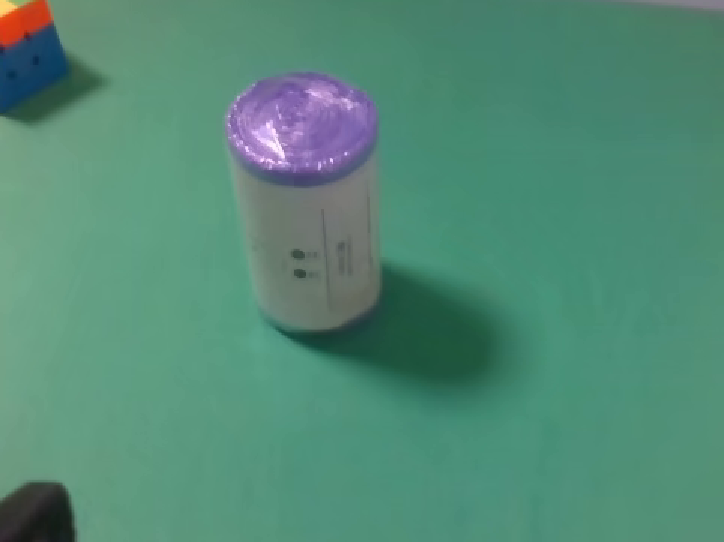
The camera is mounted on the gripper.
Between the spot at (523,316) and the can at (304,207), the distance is 144 mm.
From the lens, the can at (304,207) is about 374 mm away.
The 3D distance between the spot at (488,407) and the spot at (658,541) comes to 93 mm.
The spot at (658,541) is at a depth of 379 mm.
